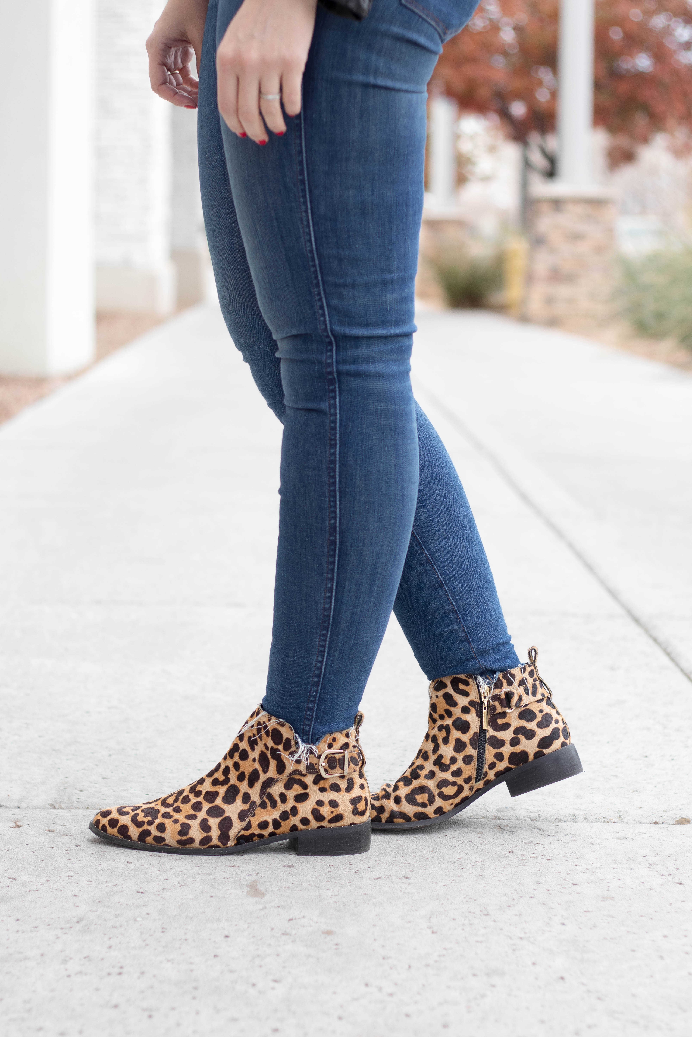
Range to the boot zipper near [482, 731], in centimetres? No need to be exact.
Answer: about 180 centimetres
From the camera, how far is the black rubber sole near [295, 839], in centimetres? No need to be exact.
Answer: about 174 centimetres
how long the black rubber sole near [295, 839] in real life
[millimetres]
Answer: about 276 millimetres
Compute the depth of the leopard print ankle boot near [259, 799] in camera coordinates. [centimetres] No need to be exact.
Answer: about 173 centimetres
